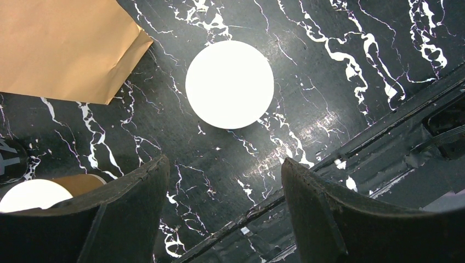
### teleop check: sideways distance from claw to the brown paper bag at [74, 43], in cm? Answer in JSON. Positive means right.
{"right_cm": -13.5}

### Tell me how much farther the gripper must advance to line up with the brown paper bag at [74, 43]. In cm, please. Answer in JSON.
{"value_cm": 11.4}

### In this picture, how far from the camera is the white round plastic lid at [230, 82], in cm? Answer in JSON.
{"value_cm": 23.7}

### Would the tool's pointing direction hit within 4 cm of the white round plastic lid at [230, 82]? Answer in JSON.
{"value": true}

